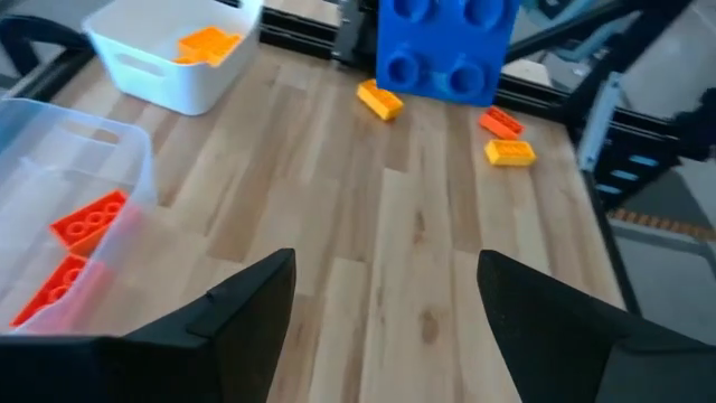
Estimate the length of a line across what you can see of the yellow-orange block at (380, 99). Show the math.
Actual span ~ 7.2 cm
Edge pixels: (362, 82), (396, 115)
Apparent span = sqrt((396 - 362)**2 + (115 - 82)**2) = 47 px
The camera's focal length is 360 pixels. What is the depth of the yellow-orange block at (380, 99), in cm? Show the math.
Distance from the camera = focal length * actual span / apparent span = 360 * 7.2 / 47 = 55.1 cm
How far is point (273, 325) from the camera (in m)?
0.085
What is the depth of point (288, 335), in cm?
32.8
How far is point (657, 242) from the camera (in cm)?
178.9
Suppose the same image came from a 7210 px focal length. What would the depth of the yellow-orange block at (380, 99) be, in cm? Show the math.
Distance from the camera = focal length * actual span / apparent span = 7210 * 7.2 / 47 = 1104.5 cm
